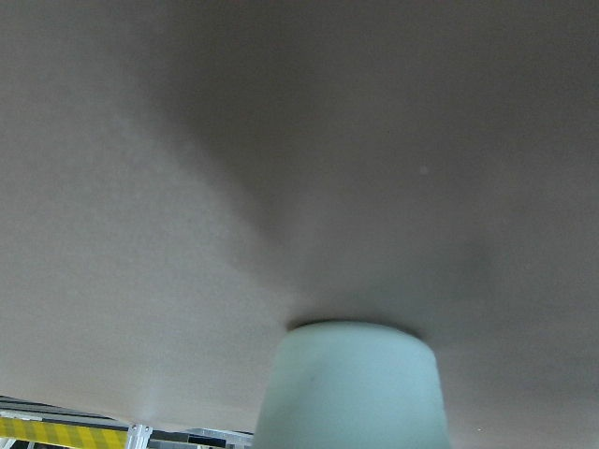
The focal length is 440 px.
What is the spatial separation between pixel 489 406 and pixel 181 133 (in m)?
0.264

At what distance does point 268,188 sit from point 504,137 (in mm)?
40

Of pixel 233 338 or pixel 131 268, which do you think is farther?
pixel 233 338

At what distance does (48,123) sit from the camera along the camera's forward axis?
0.231 ft

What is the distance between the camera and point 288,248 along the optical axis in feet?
0.331

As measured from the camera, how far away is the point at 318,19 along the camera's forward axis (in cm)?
4.9

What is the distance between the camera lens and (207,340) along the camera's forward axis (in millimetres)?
190

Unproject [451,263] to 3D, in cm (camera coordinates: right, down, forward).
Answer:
(3.4, 0.8, 9.9)

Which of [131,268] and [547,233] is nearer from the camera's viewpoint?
[547,233]

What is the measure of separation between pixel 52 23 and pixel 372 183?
0.168ft

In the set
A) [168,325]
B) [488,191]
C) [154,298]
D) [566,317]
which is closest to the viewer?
[488,191]

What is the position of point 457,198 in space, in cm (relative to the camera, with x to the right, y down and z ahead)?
(2.8, -0.5, 7.7)

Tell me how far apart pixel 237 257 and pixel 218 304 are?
0.133ft

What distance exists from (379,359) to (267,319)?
0.141ft

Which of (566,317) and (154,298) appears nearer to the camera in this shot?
(566,317)

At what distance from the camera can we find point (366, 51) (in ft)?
0.171

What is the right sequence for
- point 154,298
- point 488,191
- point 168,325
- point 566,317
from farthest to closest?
point 168,325
point 154,298
point 566,317
point 488,191

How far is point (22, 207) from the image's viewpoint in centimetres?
9.7

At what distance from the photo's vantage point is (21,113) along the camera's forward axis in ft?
0.226

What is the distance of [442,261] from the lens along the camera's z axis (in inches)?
3.89

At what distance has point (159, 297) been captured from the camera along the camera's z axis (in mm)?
144

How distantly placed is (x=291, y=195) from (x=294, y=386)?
0.070 meters

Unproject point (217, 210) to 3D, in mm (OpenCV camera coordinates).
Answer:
(-17, -3, 89)
